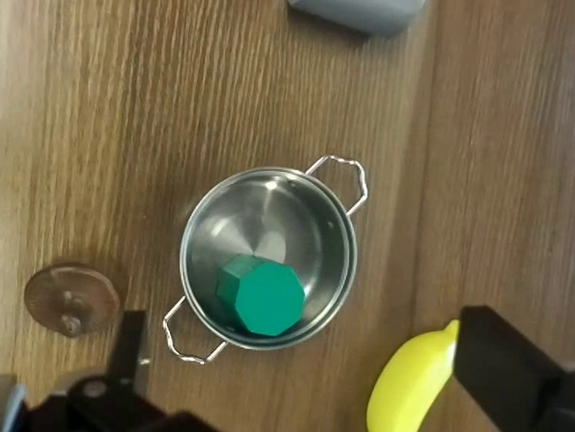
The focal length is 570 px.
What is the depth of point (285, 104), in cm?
32.6
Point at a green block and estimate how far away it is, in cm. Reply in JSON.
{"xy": [259, 288], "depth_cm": 29.5}
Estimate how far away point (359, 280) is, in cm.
35.2
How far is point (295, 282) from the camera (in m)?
0.299
